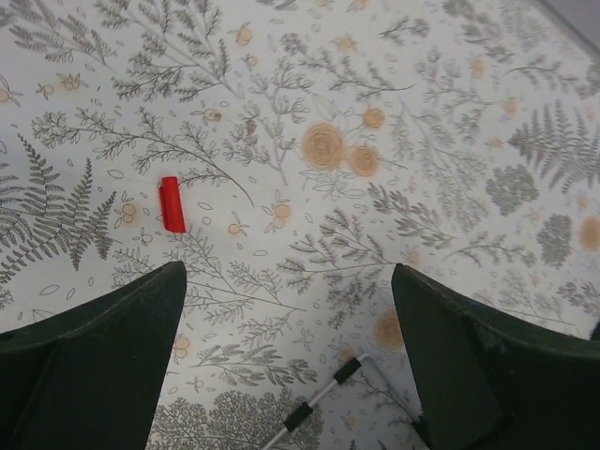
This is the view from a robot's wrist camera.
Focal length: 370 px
[request] Along the gripper's pointing direction, would the red marker lie beyond a 20 cm advance?
[reply] No
[request] how much do we shift the wrist sideways to center the fingers on the red marker
Reply in plain English.
[reply] Relative to the jaws, the side-to-side position of the red marker is 8.6 cm left.
